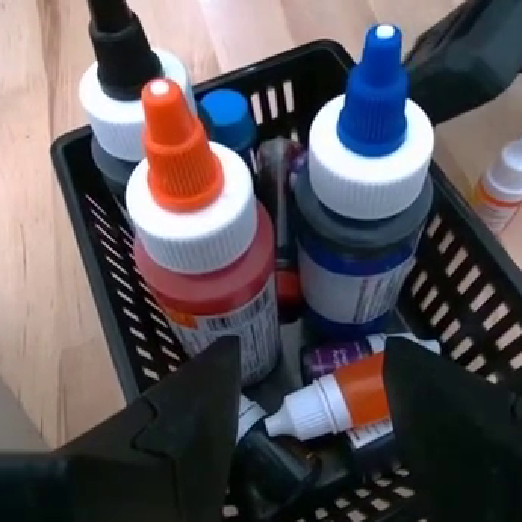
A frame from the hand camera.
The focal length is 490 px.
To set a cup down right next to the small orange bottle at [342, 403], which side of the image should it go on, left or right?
right

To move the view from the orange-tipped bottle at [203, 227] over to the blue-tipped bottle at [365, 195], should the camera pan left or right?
right

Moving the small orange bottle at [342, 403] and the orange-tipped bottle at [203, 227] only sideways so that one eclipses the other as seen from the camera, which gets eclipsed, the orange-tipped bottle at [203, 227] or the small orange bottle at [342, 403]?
the small orange bottle

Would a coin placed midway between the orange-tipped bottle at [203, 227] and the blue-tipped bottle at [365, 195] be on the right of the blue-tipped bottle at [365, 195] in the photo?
no

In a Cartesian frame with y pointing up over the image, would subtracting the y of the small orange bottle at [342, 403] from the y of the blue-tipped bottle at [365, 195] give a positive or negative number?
positive

